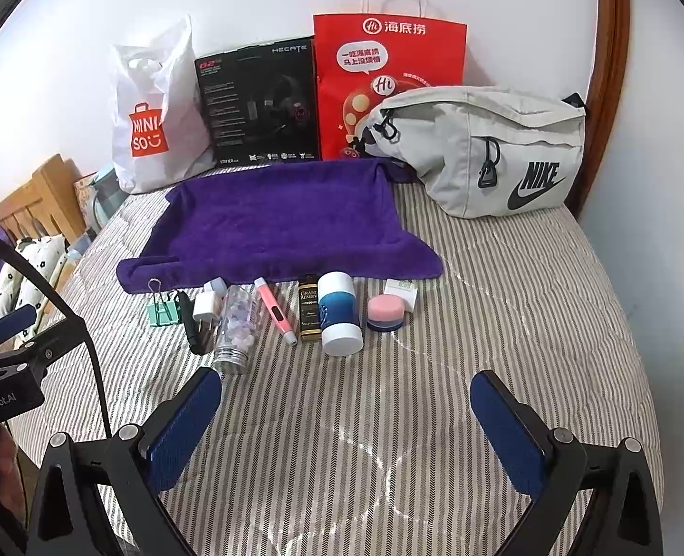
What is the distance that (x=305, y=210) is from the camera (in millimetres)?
406

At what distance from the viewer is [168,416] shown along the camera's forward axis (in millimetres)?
72

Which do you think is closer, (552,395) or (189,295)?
(552,395)

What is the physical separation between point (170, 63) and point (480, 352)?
2.078ft

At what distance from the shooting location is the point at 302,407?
0.231 m

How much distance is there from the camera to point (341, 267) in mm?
313

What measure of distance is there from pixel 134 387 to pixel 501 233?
1.645 ft

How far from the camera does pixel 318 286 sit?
0.948 ft

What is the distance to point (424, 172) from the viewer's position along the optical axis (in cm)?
38.3

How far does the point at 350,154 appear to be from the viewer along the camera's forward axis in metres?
0.468

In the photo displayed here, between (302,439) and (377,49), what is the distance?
48.5 centimetres

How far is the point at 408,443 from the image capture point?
206 millimetres

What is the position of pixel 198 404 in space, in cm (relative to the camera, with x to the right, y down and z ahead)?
(-5.0, 4.3, 8.6)

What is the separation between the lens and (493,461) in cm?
18.6

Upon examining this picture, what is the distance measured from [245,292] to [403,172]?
30.8 centimetres

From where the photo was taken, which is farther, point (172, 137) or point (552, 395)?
point (172, 137)

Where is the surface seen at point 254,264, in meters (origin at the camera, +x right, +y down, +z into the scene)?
(-0.094, -0.015, 0.304)

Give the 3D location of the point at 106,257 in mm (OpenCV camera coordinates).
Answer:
(-406, -38, 382)

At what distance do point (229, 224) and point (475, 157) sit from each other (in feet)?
1.133

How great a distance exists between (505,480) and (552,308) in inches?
8.14

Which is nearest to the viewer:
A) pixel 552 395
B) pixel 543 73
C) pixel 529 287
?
pixel 552 395

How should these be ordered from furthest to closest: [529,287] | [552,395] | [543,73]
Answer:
[543,73] → [529,287] → [552,395]

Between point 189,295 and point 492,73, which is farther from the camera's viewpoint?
point 492,73
